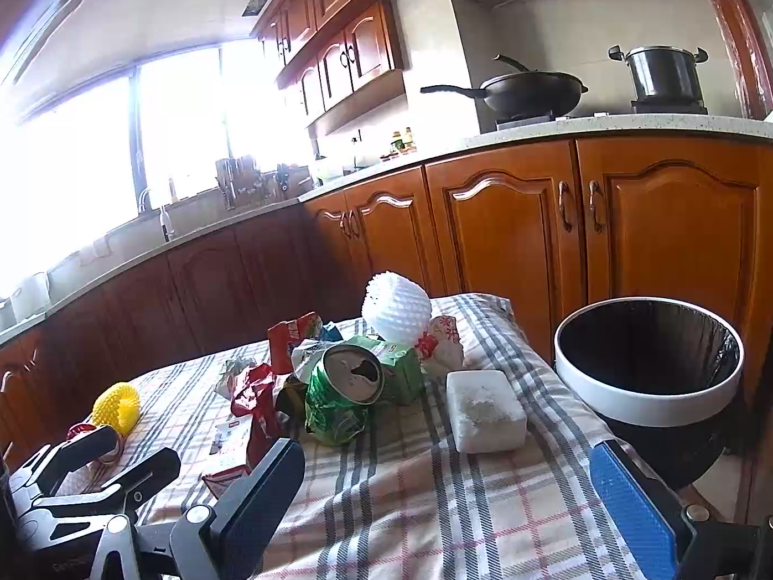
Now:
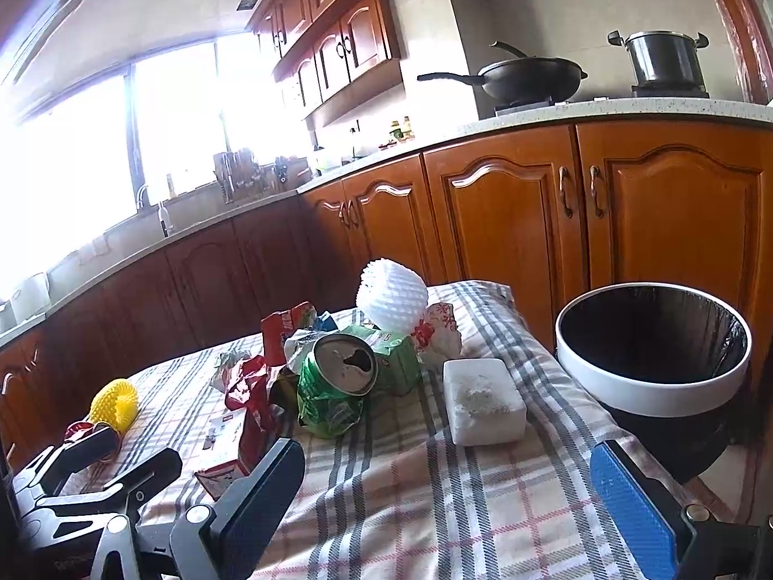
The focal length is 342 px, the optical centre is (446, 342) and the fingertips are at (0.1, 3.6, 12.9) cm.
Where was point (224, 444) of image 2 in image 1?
[231, 450]
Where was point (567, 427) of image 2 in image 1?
[566, 436]
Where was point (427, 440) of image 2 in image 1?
[432, 447]
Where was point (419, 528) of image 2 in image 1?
[424, 531]
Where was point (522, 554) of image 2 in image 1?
[523, 555]
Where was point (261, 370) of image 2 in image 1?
[267, 378]
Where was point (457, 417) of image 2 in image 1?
[461, 425]
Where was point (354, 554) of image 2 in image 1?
[362, 556]
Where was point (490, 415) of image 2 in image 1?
[493, 424]
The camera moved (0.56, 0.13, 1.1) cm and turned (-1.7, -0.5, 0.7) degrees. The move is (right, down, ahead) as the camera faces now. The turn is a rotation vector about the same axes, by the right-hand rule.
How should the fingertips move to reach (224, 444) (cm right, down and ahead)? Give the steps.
In image 1: (231, 450)
Lens distortion: too large to triangulate
Estimated depth ≈ 23.7 cm
Right of the camera ≈ -18.9 cm
Down from the camera ≈ 8.7 cm
From the fingertips = (right, down, depth) − fingertips = (-18.9, 8.7, 23.7) − (0.1, 3.6, 12.9) = (-19.0, 5.1, 10.8) cm
Between the fingers? no
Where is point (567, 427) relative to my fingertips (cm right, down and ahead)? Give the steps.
In image 1: (566, 436)
Lens distortion: small
Without the rotation = (566, 436) rotated by (1.7, 0.5, -0.7) degrees = (570, 424)
Shift in x = 570 − 567 = 3 px, too small to triangulate
Estimated depth ≈ 22.0 cm
Right of the camera ≈ 8.4 cm
Down from the camera ≈ 5.9 cm
From the fingertips = (right, down, depth) − fingertips = (8.4, 5.9, 22.0) − (0.1, 3.6, 12.9) = (8.3, 2.3, 9.1) cm
Between the fingers? no
